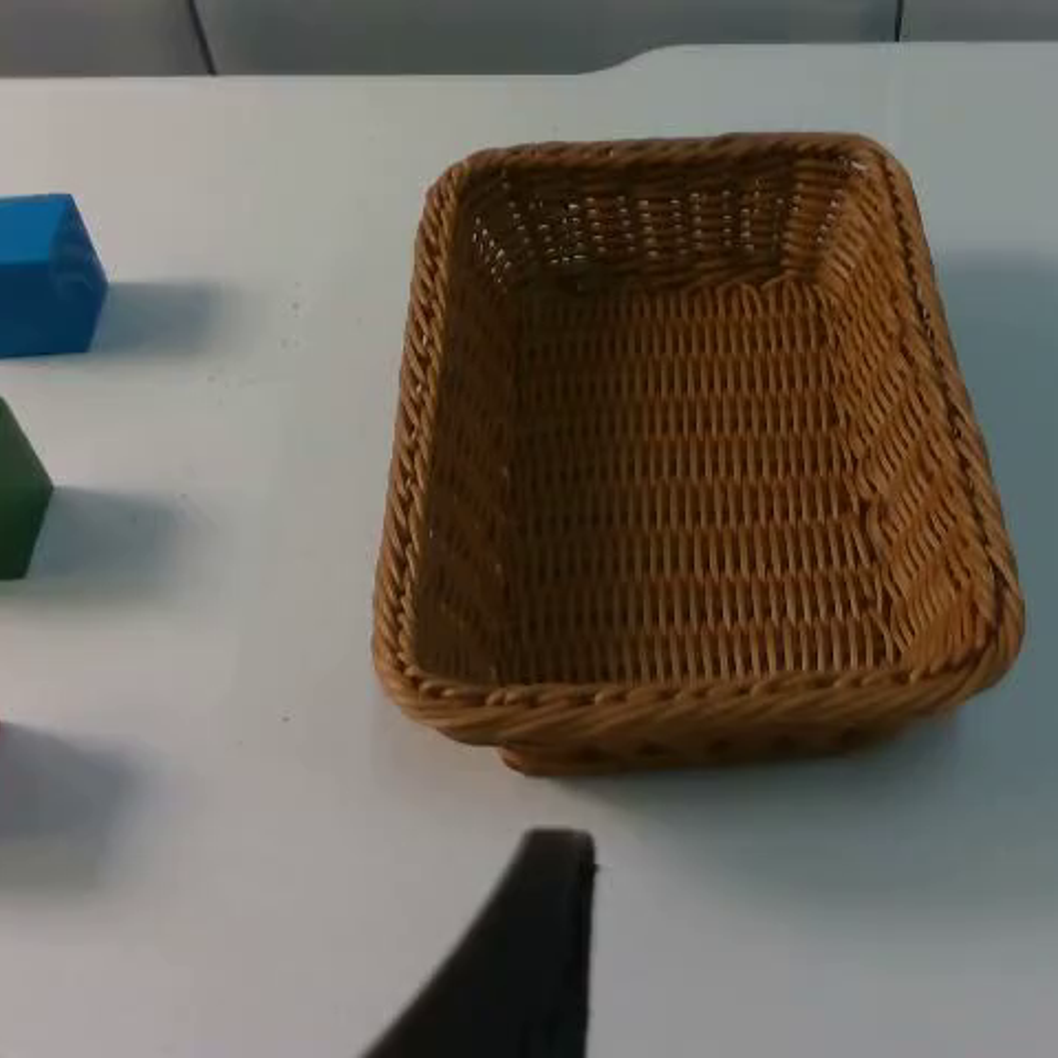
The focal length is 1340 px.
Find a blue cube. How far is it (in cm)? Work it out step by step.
Position in the image: (23, 276)
Edges: (18, 196), (29, 355)
Apparent size = √((29 - 18)² + (355 - 196)²) = 159 px
Real size ≈ 6.8 cm
Distance = focal length · real size / apparent size = 1340 · 6.8 / 159 = 57.3 cm
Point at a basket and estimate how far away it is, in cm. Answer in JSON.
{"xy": [695, 530], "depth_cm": 51.5}
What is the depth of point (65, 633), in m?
0.499
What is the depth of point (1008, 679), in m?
0.470
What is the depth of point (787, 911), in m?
0.418
